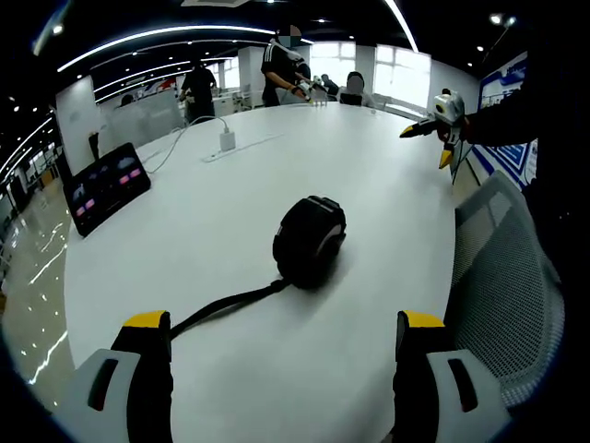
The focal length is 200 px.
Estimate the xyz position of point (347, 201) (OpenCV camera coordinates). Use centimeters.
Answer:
(10.4, -4.2, 34.8)

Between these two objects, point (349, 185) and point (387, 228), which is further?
point (349, 185)

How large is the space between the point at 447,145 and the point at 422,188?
0.132m

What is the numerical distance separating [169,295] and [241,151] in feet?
1.497

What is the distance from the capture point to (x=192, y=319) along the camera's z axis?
0.168 meters

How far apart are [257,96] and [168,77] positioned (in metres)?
3.102

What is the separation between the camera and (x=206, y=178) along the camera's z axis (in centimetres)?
41.4

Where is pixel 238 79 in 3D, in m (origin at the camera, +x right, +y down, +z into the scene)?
(-1.683, -4.672, 4.875)

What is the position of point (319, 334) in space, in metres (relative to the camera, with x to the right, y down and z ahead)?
(0.029, 0.110, 0.173)

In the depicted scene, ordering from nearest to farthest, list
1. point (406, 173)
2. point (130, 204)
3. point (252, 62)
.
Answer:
point (130, 204), point (406, 173), point (252, 62)

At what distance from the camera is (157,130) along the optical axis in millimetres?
801

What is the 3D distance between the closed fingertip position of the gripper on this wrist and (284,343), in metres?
0.077

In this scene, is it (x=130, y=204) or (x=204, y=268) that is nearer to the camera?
(x=204, y=268)

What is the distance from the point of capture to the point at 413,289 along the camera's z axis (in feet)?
0.690

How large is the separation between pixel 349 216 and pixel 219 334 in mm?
260

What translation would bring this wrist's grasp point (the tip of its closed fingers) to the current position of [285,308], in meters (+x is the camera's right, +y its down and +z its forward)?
(-0.009, 0.031, 0.080)

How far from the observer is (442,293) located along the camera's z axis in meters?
0.199

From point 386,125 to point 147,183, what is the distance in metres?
1.196

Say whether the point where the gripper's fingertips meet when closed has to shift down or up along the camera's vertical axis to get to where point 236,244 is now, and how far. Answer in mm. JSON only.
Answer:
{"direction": "up", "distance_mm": 31}

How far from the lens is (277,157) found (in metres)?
0.498

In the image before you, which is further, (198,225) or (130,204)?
(130,204)

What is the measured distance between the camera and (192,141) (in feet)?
2.165

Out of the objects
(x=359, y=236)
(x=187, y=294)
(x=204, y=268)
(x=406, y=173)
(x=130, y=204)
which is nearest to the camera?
(x=187, y=294)

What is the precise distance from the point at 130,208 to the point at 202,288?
0.310 m

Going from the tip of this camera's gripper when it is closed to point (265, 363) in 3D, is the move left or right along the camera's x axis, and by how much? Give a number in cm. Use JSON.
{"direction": "left", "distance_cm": 2.7}

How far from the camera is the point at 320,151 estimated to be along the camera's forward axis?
1.753 ft

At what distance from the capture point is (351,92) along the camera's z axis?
1.674 meters
